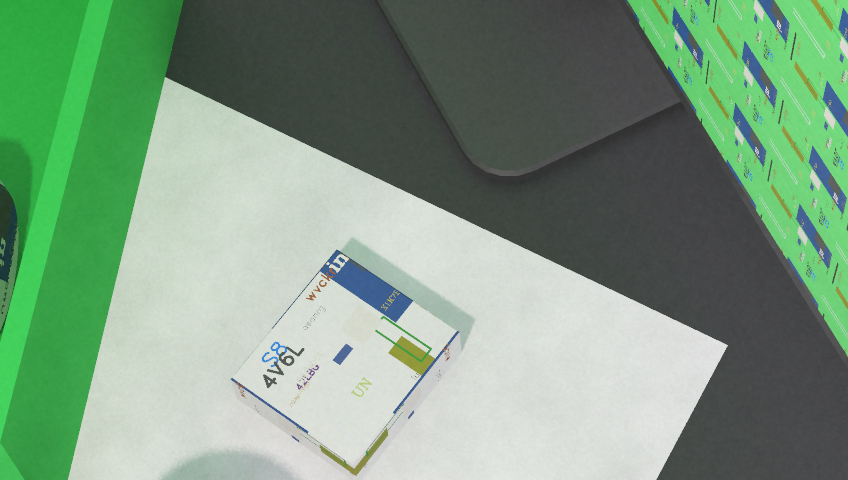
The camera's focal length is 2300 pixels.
Using depth, how far is the point at 223,284 from the box at 347,365? 0.089 meters
In this photo, does the box at 347,365 lie less than 3 meters from the point the shot was taken from? yes
depth from camera for the point at 671,89 1.149 meters
Between the point at 564,85 and the point at 671,89, how far is it? 0.053 meters
How far does the camera sit from the point at 776,298? 1.110 meters
Estimate the distance between the camera and the point at 587,13. 1.169 meters
Estimate the distance that separates the point at 306,338 and the point at 587,13. 0.229 meters
How much distance lies between the point at 776,298 and the point at 21,155, point to point? 0.382 meters
